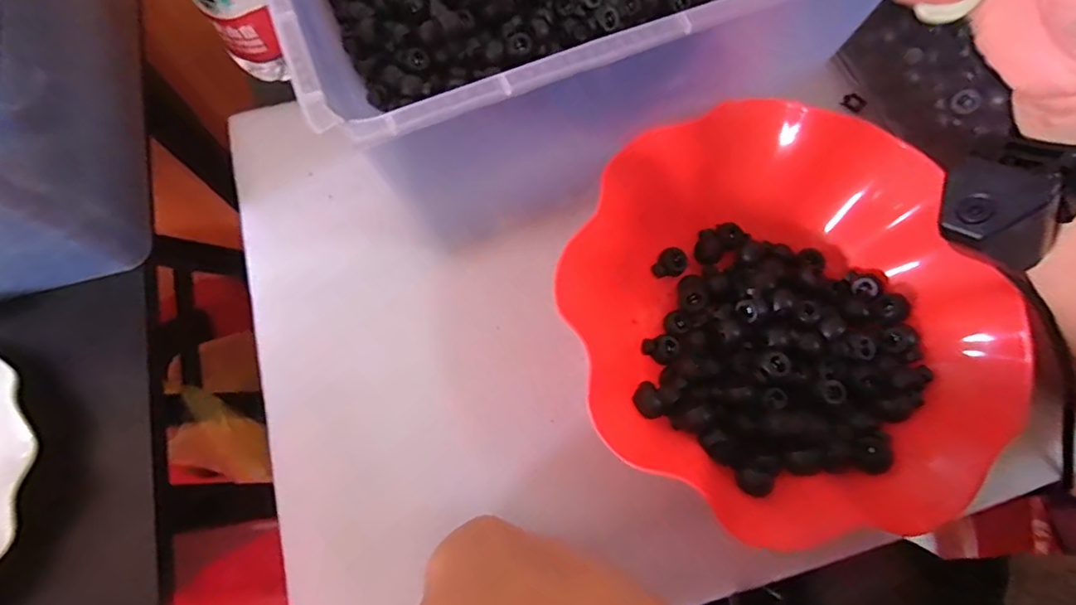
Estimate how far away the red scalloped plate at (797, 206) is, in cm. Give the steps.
Opposite edges: (557, 306), (1026, 306)
True size ≈ 26.0 cm
Size in the image = 1026 - 557 = 469 px
Focal length ≈ 530 px
Distance = focal length × true size / size in the image = 530 × 26.0 / 469 = 29.4 cm
